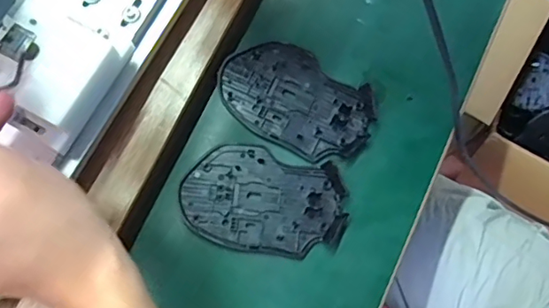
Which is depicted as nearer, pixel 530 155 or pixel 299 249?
pixel 299 249

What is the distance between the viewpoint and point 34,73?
0.31m

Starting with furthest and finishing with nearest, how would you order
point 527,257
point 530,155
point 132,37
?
point 530,155
point 527,257
point 132,37

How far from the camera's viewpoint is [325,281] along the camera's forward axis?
0.38m

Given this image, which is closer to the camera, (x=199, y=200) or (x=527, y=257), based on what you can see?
(x=199, y=200)

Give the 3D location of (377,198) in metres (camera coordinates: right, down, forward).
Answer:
(0.077, 0.033, 0.395)

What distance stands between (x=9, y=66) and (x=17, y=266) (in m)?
0.13

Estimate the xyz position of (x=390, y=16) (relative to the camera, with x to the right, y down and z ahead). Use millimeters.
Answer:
(93, -111, 429)

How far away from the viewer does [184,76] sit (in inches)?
14.81

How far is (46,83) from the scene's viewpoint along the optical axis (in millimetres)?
309

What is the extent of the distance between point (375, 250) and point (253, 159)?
0.11 metres

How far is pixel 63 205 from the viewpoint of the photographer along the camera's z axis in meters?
0.25

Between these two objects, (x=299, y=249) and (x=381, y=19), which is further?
(x=381, y=19)

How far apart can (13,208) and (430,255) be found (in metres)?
0.42

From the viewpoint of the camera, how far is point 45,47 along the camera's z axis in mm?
315

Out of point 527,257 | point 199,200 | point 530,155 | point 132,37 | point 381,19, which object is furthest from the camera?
point 530,155

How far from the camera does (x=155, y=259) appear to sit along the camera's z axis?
0.41 m

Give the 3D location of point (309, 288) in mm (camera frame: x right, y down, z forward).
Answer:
(25, 95, 375)

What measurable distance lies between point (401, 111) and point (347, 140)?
2.03 inches

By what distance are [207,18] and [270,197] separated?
0.14m

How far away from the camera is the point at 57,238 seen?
0.25 metres

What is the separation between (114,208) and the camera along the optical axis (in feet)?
1.18

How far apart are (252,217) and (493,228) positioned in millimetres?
294
